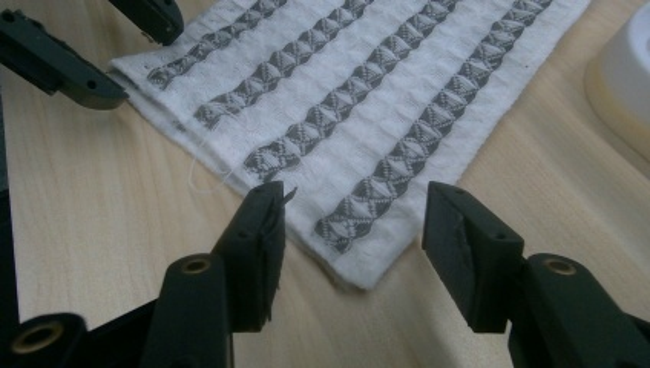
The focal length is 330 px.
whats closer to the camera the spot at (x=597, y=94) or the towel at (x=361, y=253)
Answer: the towel at (x=361, y=253)
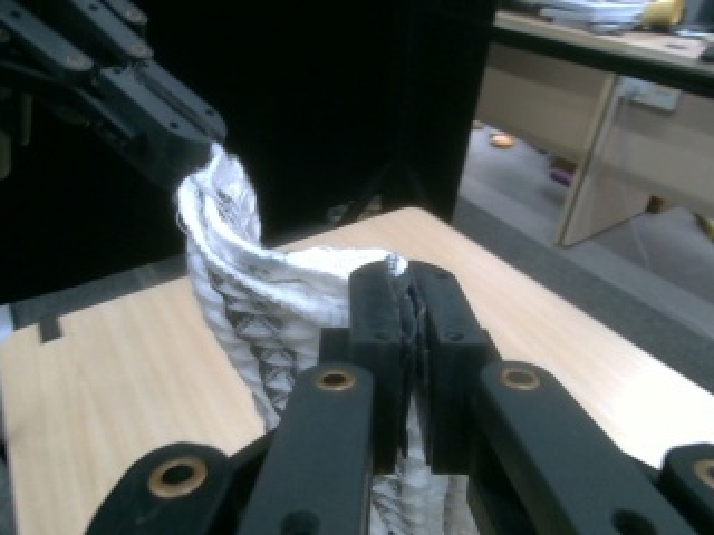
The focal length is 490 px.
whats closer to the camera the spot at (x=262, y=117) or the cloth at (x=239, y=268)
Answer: the cloth at (x=239, y=268)
